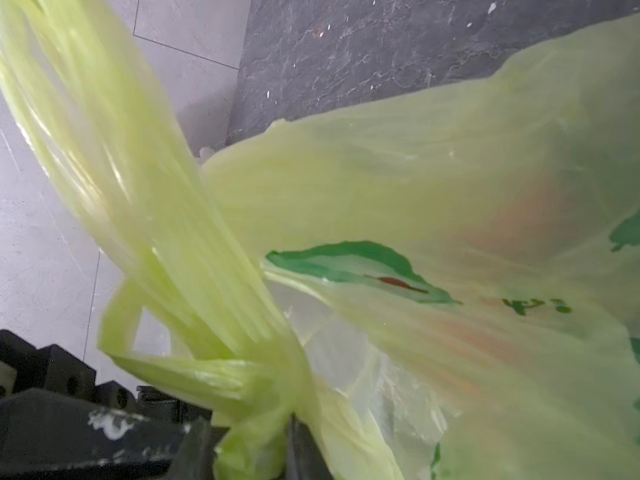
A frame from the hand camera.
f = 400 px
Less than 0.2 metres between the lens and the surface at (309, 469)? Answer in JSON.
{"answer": true}
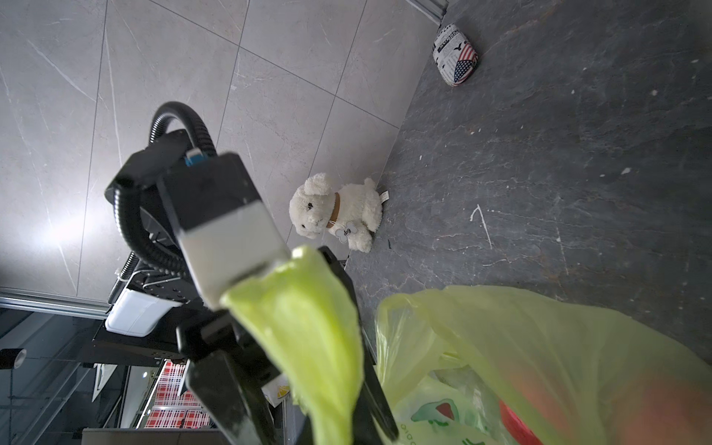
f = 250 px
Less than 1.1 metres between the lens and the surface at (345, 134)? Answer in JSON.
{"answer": true}
